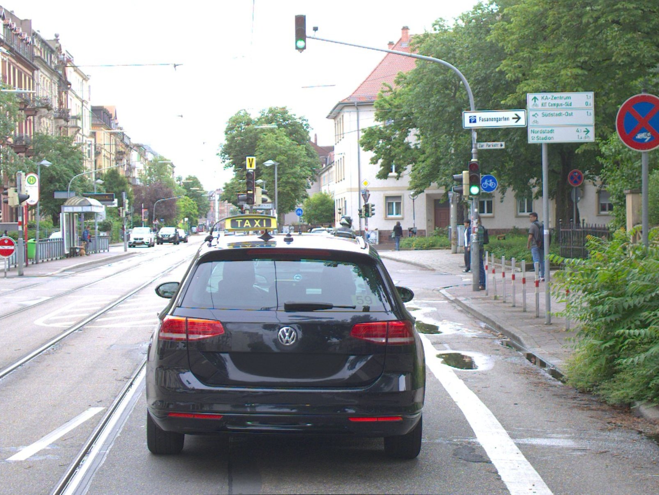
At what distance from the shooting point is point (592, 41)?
39921mm

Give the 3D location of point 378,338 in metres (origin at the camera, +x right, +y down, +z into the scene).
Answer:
(0.28, 0.52, 8.17)

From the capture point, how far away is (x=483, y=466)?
9118 mm

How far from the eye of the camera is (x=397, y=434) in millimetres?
8138

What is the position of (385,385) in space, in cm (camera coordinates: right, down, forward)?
(32, 79, 815)

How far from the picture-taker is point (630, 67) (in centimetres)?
4049

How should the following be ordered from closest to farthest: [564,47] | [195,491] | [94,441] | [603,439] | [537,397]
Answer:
[195,491]
[94,441]
[603,439]
[537,397]
[564,47]

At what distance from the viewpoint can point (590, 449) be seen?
10.2 meters

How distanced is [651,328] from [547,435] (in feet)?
9.41

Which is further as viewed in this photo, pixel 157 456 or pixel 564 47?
pixel 564 47

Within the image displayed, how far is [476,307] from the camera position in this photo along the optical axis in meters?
27.8

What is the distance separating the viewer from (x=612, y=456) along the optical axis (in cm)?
991

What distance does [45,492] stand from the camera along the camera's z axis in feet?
26.5

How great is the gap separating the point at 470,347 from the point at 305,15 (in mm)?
15493

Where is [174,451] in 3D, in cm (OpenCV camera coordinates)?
(-93, 121, 846)

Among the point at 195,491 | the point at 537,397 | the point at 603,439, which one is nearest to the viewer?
the point at 195,491

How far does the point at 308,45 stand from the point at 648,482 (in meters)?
25.2

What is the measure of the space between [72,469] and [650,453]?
4172mm

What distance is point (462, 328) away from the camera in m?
22.1

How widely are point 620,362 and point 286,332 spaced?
6049 millimetres

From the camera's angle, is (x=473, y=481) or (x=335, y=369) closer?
(x=335, y=369)

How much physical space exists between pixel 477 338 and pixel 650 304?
25.1 feet

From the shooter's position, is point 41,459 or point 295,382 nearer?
point 295,382
